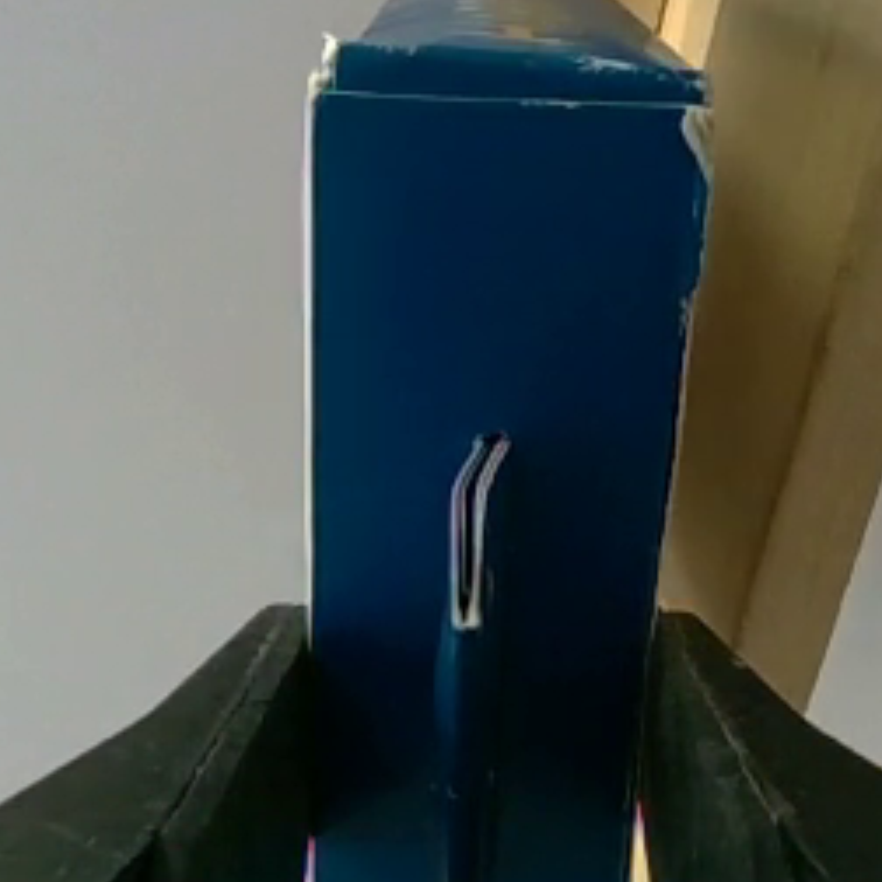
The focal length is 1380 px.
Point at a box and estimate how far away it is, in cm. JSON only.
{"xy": [509, 159], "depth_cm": 11.4}
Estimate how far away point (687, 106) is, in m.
0.114
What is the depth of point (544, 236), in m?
0.117
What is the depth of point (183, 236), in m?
0.501
